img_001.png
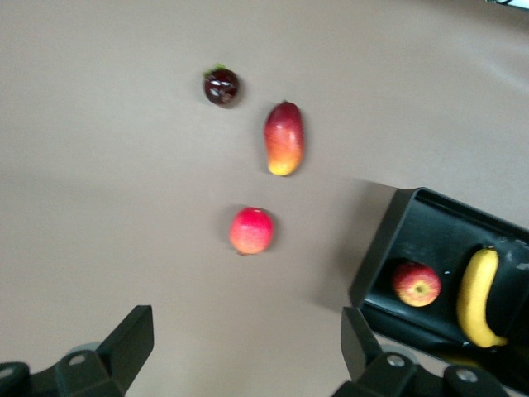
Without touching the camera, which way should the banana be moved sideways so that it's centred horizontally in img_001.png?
left
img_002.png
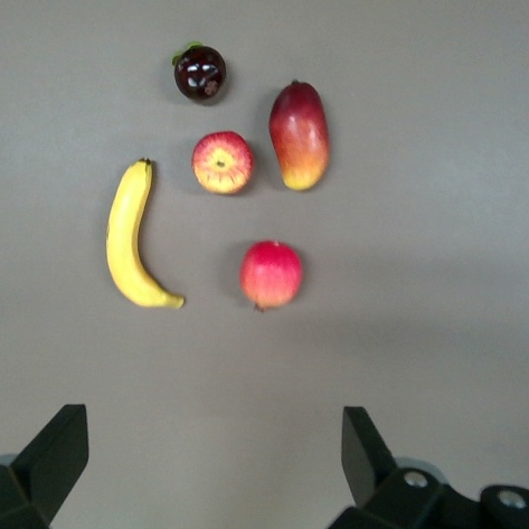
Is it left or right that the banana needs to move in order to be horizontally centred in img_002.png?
right
